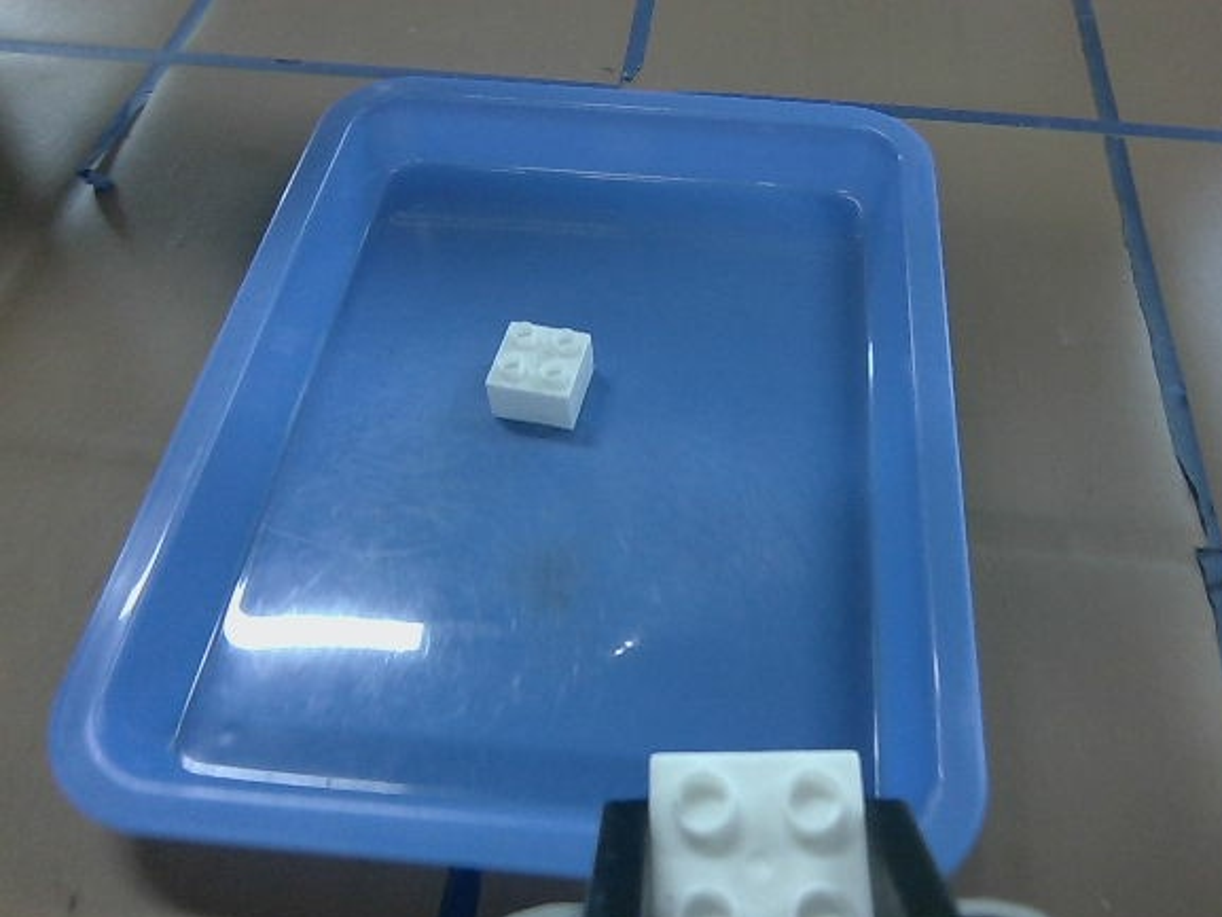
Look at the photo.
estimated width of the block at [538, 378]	3.6 centimeters.
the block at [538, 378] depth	36.2 centimeters.
